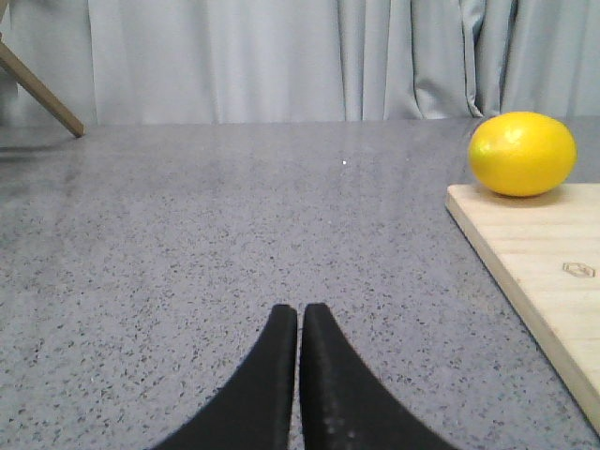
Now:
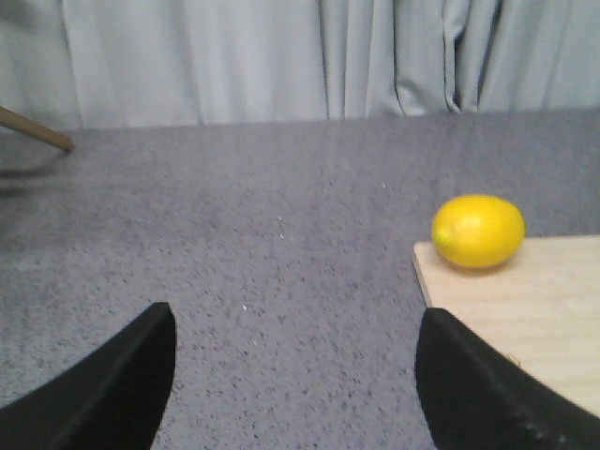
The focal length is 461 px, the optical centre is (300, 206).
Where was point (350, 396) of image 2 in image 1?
[379, 308]
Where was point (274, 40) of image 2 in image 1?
[294, 35]
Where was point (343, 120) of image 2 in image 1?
[361, 121]
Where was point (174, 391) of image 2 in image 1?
[163, 298]
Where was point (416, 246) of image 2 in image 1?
[451, 186]
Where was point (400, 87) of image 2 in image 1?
[419, 90]
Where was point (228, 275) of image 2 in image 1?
[235, 215]
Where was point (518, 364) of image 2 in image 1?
[593, 271]
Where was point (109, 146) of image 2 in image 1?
[120, 134]
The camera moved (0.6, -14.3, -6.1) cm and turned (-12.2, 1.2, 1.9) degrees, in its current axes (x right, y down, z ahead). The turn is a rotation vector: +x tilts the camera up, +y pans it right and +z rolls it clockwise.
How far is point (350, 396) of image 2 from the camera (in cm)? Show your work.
In image 1: (379, 308)
Lens distortion: small
Without the rotation = (379, 308) rotated by (12.2, -1.2, -1.9) degrees = (369, 206)
Parallax in y = 206 - 396 = -190 px
Pixels from centre = 206 - 206 = 0 px
Depth = (focal length * move down - pixels from centre * move ahead) / parallax = (461 * (-14.3) - 0 * (-6.1)) / (-190) = (-6592.3 - 0) / (-190) = -6592.3 / (-190) = 34.7 cm
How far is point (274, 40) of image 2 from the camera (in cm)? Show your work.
In image 1: (294, 35)
Lens distortion: small
Without the rotation = (294, 35) rotated by (12.2, -1.2, -1.9) degrees = (275, -88)
Parallax in y = -88 - 40 = -128 px
Pixels from centre = -88 - 206 = -294 px
Depth = (focal length * move down - pixels from centre * move ahead) / parallax = (461 * (-14.3) - (-294) * (-6.1)) / (-128) = (-6592.3 - 1793.4) / (-128) = -8385.7 / (-128) = 65.5 cm
